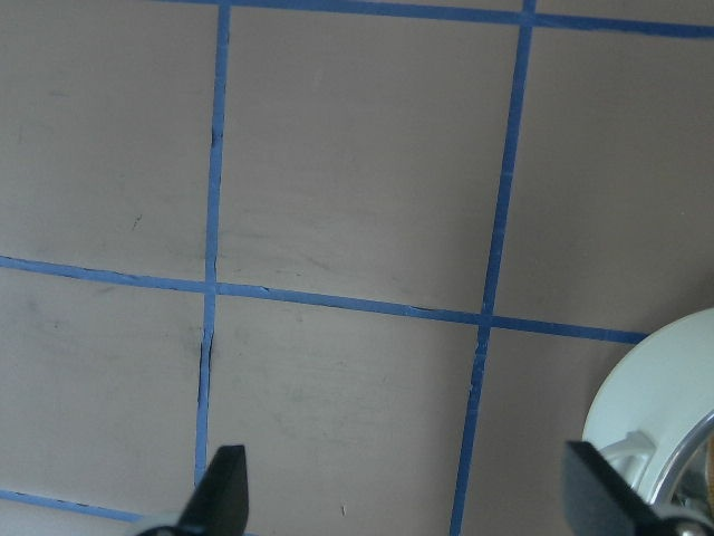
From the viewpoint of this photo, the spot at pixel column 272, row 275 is 0.45 m away.
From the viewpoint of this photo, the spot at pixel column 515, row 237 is 0.42 m away.
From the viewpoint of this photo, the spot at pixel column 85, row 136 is 0.45 m away.
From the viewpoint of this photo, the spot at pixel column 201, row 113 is 0.43 m away.
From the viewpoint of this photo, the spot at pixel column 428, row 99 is 0.41 m away.
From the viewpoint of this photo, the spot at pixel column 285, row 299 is 0.45 m away.
